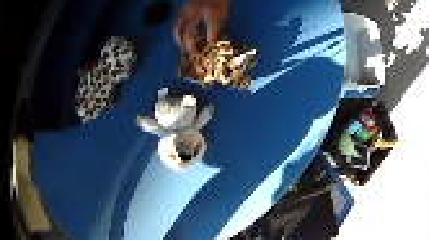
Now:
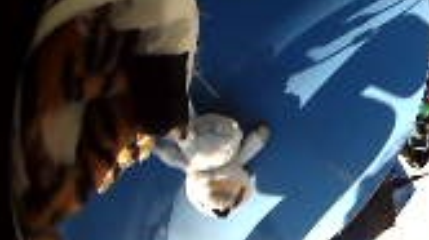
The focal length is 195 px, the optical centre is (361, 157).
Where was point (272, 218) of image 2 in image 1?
[210, 187]
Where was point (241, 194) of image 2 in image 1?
[189, 151]
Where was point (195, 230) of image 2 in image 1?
[150, 191]
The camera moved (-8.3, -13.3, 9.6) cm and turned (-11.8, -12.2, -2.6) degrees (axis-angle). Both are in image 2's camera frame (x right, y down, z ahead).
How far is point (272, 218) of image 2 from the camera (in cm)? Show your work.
In image 1: (210, 187)
Lens distortion: too large to triangulate
Depth by eye ≈ 31.1 cm
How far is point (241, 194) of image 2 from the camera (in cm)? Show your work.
In image 1: (189, 151)
Lens distortion: too large to triangulate
Depth by eye ≈ 22.5 cm
